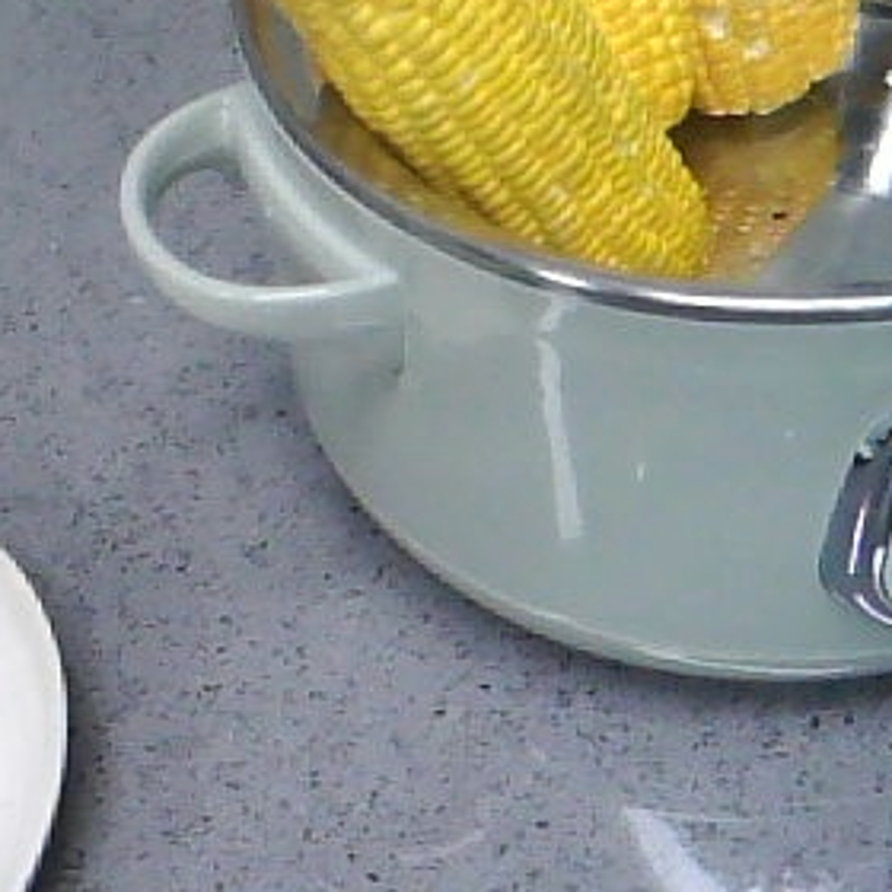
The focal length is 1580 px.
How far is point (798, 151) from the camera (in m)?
0.411
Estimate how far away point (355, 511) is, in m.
0.430
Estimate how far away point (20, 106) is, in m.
0.544
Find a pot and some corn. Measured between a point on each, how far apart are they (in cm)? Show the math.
Pot: at (864, 453), depth ≈ 28.8 cm
Corn: at (495, 87), depth ≈ 30.6 cm
Difference in the image plane ≈ 9.9 cm
Depth difference = 30.6 − 28.8 = 1.8 cm
Total distance = √(difference in the image plane² + depth difference²) = √(9.9² + 1.8²) = 10.1 cm
